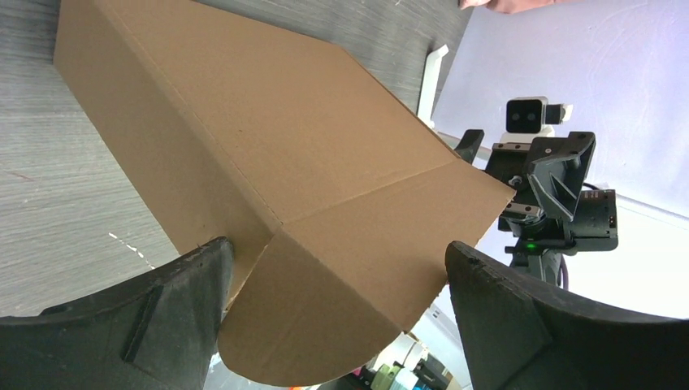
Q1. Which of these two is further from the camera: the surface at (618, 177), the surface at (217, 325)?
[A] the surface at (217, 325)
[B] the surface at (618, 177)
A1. B

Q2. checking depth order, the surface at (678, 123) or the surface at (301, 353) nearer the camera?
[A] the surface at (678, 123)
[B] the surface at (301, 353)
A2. B

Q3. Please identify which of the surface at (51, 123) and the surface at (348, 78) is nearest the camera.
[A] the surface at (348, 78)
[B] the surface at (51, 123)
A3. B

